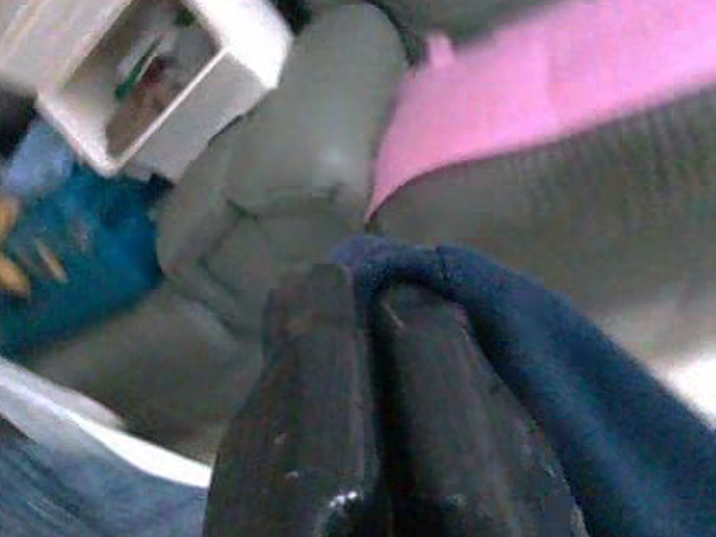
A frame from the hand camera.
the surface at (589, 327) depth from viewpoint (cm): 9.7
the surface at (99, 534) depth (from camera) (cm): 66.2
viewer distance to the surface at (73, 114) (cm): 110.6
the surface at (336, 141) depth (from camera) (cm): 94.2
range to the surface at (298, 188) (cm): 91.4
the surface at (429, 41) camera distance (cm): 120.8
